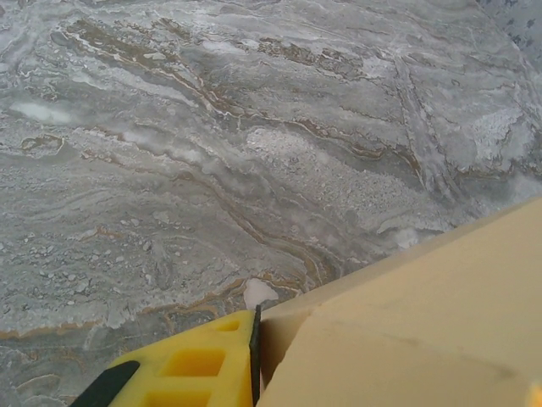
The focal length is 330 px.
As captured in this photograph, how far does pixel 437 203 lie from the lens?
0.973ft

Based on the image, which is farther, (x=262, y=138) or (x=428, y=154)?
(x=428, y=154)

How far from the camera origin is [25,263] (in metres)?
0.170

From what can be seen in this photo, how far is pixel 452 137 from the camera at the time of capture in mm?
354

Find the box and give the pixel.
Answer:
[423,322]

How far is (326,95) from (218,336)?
283mm

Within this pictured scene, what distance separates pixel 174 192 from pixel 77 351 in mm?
102

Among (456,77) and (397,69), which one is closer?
(397,69)

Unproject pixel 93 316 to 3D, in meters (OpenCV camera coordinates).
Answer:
(-0.093, 0.058, 0.169)

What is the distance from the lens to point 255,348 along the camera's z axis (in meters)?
0.073

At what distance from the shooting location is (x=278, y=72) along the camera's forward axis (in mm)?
308

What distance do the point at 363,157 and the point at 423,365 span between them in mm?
264

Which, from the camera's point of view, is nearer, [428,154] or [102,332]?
[102,332]

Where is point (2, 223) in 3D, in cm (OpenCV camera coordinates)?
(-14.5, 1.0, 17.5)

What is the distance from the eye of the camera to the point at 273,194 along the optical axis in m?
0.242

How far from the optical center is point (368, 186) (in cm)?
27.8

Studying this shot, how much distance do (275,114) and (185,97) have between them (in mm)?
75

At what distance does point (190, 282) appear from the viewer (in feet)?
0.635
